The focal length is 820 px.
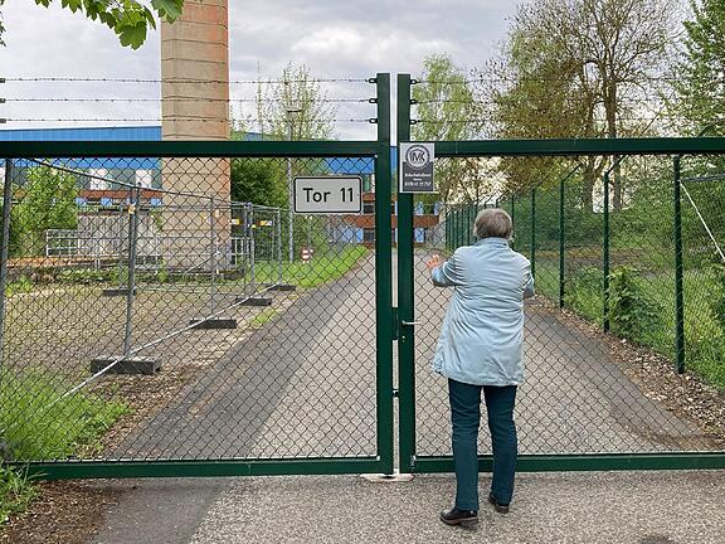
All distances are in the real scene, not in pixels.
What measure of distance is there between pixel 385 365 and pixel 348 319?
9079 millimetres

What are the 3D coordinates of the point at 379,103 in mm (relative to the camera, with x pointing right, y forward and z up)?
(103, 4957, 1011)

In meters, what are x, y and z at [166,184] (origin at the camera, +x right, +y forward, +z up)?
(-3.34, 14.23, 1.49)

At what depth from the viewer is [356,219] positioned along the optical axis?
6535 millimetres

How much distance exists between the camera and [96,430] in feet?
21.0

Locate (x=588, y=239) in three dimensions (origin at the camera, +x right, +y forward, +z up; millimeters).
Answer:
(3383, 12210, 481)

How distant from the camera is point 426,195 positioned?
19.4ft

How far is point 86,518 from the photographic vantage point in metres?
4.61

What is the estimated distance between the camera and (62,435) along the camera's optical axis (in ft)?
19.2

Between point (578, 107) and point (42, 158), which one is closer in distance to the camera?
point (42, 158)

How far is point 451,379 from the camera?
4.41 meters

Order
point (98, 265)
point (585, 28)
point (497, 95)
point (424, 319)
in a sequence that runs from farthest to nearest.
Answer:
point (585, 28) → point (497, 95) → point (424, 319) → point (98, 265)

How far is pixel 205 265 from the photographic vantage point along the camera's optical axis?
542 inches

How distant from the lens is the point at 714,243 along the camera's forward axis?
285 inches

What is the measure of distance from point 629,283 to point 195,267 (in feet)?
20.0

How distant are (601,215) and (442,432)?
6.07 m

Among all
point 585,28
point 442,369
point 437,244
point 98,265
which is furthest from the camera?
point 585,28

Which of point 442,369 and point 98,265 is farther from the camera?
point 98,265

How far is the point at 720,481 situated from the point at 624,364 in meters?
4.19

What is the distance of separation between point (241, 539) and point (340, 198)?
6.46 ft

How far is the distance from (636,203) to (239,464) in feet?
22.8

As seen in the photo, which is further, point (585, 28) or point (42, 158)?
point (585, 28)

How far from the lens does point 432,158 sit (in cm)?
492
